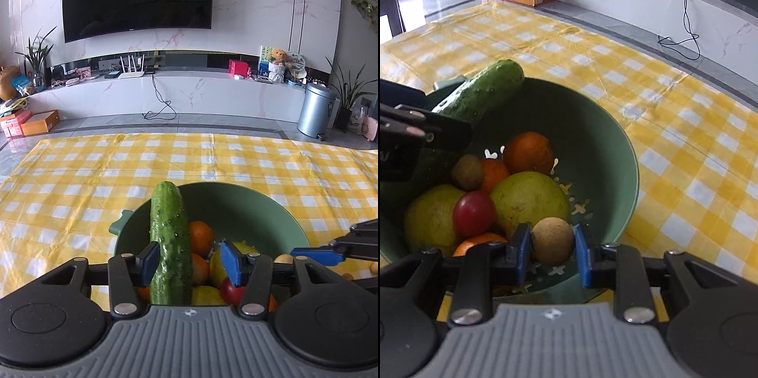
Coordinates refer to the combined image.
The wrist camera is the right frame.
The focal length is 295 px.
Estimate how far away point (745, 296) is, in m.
0.055
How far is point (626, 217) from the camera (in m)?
0.166
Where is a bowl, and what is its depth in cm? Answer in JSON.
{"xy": [620, 164], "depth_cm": 21.4}
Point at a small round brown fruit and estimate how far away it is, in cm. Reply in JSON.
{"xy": [552, 241], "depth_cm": 13.6}
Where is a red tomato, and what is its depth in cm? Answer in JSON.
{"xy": [474, 213], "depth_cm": 17.3}
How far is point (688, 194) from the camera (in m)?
0.278
